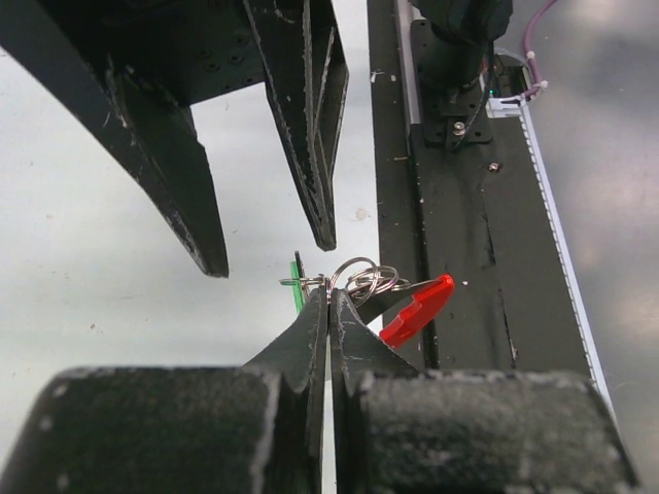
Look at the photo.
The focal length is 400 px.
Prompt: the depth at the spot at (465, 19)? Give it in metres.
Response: 0.343 meters.

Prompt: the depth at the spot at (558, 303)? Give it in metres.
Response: 0.337 meters.

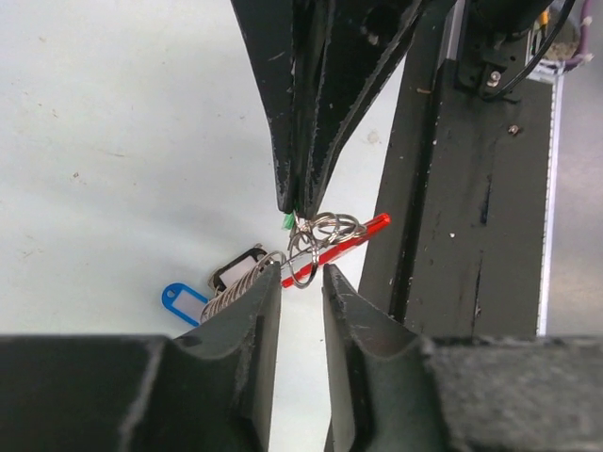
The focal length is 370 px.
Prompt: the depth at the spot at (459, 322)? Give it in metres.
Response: 0.308 meters.

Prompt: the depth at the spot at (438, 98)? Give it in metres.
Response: 0.364 meters.

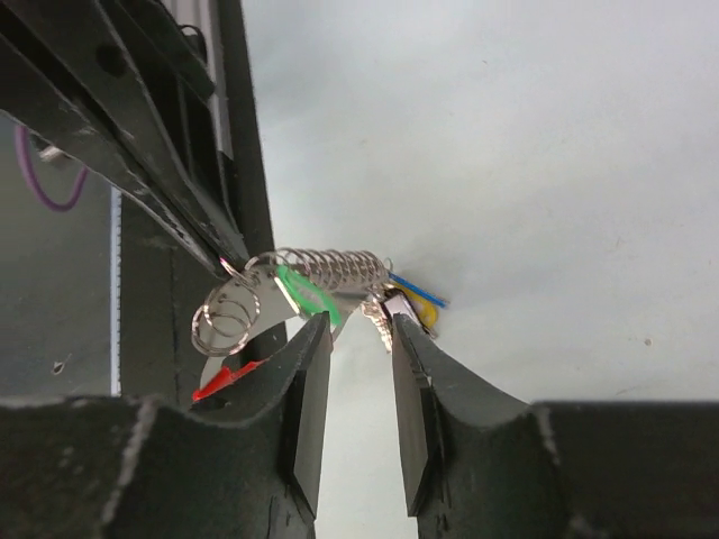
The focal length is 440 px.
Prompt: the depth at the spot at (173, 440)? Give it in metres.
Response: 0.037 meters.

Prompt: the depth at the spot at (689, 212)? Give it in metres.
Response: 0.298 meters.

